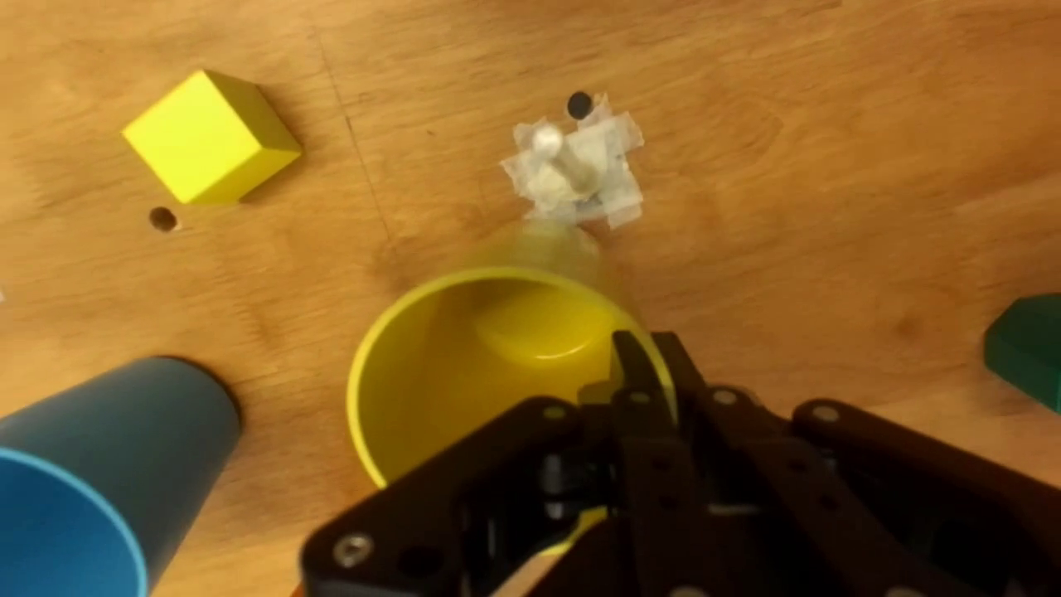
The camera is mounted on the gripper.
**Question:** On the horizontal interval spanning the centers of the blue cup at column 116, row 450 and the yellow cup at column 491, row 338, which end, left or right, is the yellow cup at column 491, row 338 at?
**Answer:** right

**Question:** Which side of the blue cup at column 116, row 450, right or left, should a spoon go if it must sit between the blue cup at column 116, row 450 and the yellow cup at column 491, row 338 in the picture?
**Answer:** right

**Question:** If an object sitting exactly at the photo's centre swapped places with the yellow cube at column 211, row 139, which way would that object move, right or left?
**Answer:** left

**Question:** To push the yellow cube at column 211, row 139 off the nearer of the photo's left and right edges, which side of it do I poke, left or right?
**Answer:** right

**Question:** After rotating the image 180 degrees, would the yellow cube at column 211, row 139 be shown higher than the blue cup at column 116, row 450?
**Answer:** no

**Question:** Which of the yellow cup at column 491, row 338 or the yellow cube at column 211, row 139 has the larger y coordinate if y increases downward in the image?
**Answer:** the yellow cup

